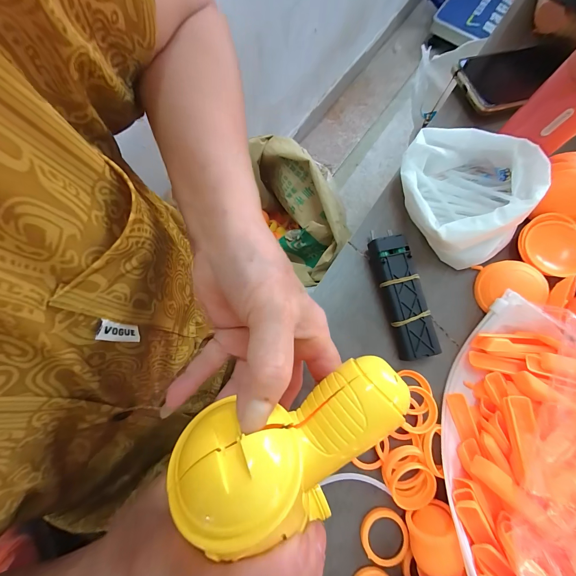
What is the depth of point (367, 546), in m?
0.20
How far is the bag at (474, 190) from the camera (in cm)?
24.9
